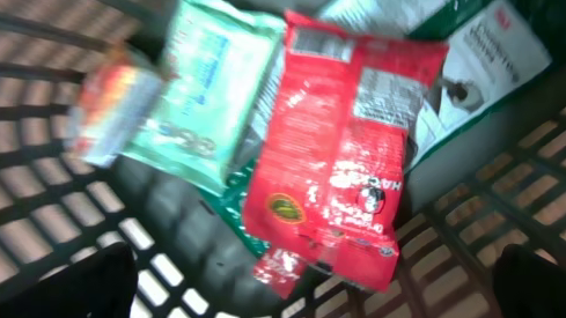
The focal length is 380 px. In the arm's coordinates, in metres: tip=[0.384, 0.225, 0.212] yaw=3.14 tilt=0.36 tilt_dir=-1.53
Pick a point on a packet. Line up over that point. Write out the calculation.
Packet: pixel (222, 38)
Spot straight below the gripper: (314, 162)
Error right in the image ≈ -0.062 m
Error up in the image ≈ 0.080 m
Image right, in the arm's axes = (cos(yaw), sin(yaw)) = (cos(3.14), sin(3.14)) = (-1.000, 0.002)
Image up, in the arm's axes = (-sin(yaw), cos(yaw)) = (-0.002, -1.000)
Move = error right * image right + error up * image up = -0.062 * (-1.000, 0.002) + 0.080 * (-0.002, -1.000) = (0.062, -0.080) m
Goal = tip + move = (0.384, 0.225) + (0.062, -0.080) = (0.446, 0.145) m
Length of the move = sqrt(0.062^2 + (-0.080)^2) = 0.101 m
Already lined up (within 0.02 m)? 0.101 >= 0.02, so no
